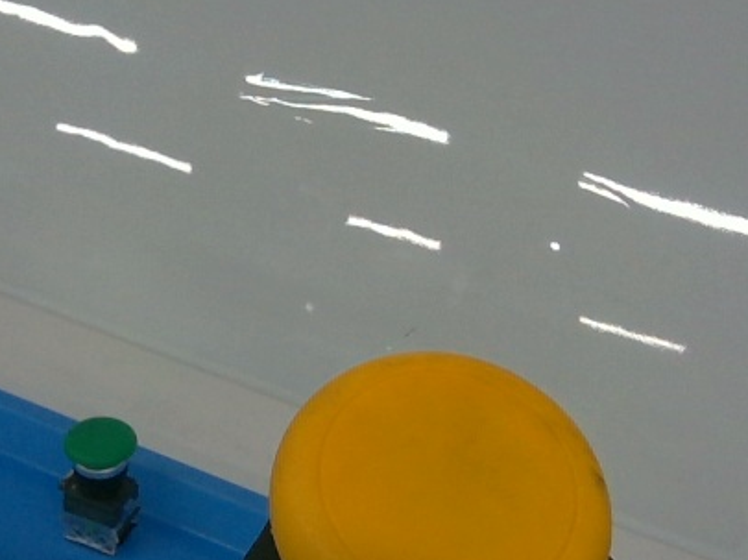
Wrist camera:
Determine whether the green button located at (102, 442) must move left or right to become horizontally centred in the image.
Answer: right
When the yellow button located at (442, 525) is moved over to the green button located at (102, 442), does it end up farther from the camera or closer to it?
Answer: farther
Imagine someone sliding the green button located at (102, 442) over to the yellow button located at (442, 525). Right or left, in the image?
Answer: right
